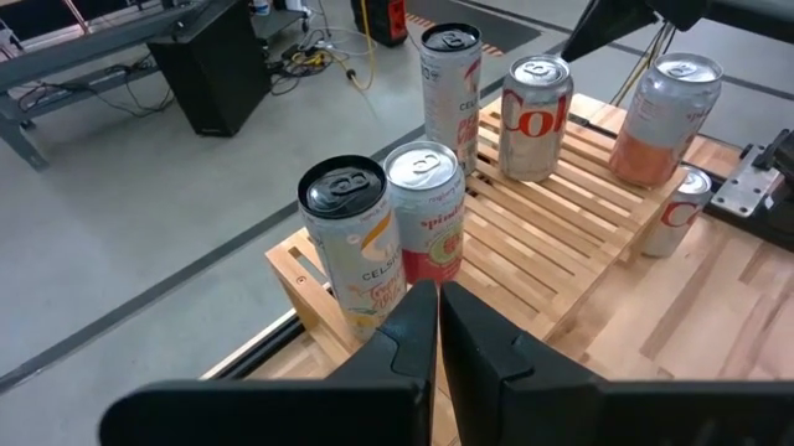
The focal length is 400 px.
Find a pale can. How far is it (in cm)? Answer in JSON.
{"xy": [674, 223], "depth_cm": 50.9}
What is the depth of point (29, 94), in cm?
228.7
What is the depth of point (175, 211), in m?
1.962
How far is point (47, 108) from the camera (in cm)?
229.1
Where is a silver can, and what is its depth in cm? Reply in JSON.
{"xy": [450, 39], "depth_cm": 36.2}
